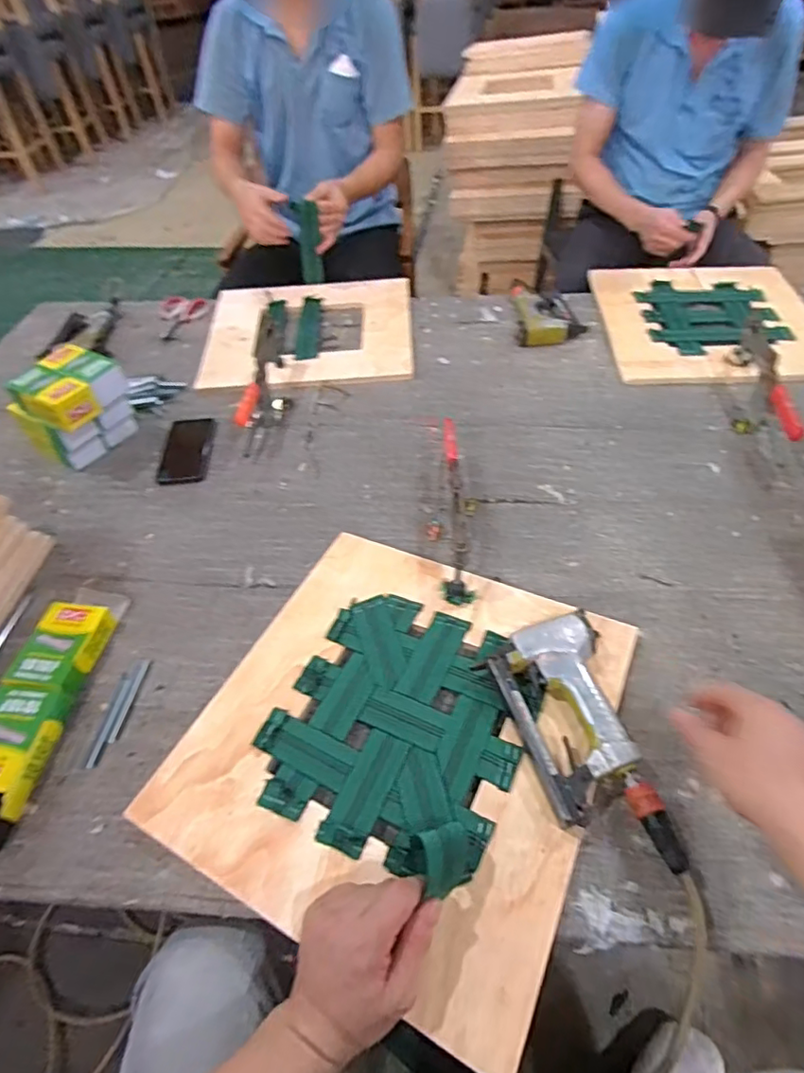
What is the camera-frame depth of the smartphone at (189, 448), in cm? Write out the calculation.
Opposite edges: (193, 419), (179, 484)
Actual size across the view ≈ 11.6 cm
Size in pixels = √((193 - 179)² + (484 - 419)²) = 66 px
Focal length ≈ 560 px
Distance from the camera = focal length · actual size / size in pixels = 560 · 11.6 / 66 = 98.4 cm
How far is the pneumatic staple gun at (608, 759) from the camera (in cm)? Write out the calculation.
Opposite edges: (567, 613), (676, 875)
Actual size across the view ≈ 28.5 cm
Size in pixels = √((676 - 567)² + (875 - 613)²) = 284 px
Distance from the camera = focal length · actual size / size in pixels = 560 · 28.5 / 284 = 56.2 cm
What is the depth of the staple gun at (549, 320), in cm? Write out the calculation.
Opposite edges: (517, 328), (587, 328)
Actual size across the view ≈ 14.7 cm
Size in pixels = 587 - 517 = 70 px
Distance from the camera = focal length · actual size / size in pixels = 560 · 14.7 / 70 = 117.6 cm
